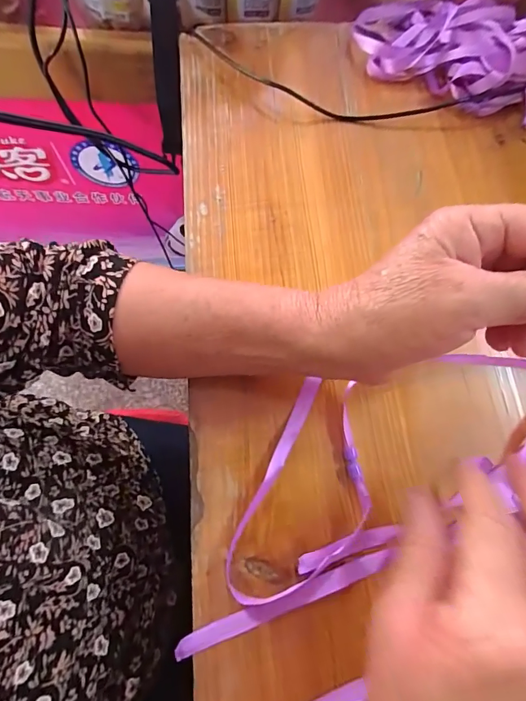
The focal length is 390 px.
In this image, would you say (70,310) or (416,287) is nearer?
(416,287)

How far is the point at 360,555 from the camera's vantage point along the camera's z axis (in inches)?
9.30

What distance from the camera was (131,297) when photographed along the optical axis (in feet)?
0.743

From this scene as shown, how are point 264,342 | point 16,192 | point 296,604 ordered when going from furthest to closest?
1. point 16,192
2. point 296,604
3. point 264,342

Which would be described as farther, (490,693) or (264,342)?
(264,342)

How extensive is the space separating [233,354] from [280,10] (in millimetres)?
418

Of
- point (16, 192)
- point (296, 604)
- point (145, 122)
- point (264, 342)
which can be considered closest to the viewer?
point (264, 342)

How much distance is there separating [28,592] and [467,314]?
27.1 centimetres

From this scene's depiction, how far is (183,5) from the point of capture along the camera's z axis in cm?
40.6

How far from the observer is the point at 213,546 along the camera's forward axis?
0.238 meters

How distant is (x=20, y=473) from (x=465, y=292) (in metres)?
0.276

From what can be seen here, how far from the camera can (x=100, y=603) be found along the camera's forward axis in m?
0.275

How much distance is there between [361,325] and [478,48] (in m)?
0.327

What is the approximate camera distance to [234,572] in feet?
0.768

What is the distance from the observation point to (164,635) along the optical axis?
13.53 inches

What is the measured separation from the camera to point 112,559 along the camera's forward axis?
11.73 inches

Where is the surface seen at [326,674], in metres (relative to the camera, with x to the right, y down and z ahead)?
(0.035, 0.176, 0.220)

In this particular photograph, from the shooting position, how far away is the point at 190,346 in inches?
8.85

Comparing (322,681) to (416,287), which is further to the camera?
(322,681)

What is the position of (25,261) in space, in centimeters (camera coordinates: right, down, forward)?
(-14.4, -5.5, 23.7)

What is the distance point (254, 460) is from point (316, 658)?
0.362ft

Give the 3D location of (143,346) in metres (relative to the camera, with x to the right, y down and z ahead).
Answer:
(-0.071, -0.003, 0.233)

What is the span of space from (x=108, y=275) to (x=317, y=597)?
0.223 meters
